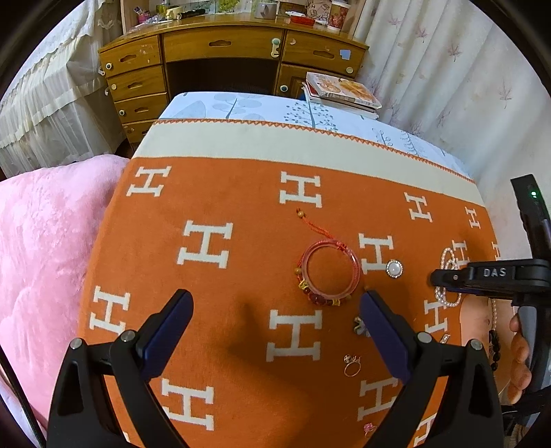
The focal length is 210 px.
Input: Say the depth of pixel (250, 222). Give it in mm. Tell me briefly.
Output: Seen from the camera, pixel (250, 222) lies at a depth of 200mm.
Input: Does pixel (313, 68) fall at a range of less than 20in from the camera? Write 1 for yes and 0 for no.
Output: 0
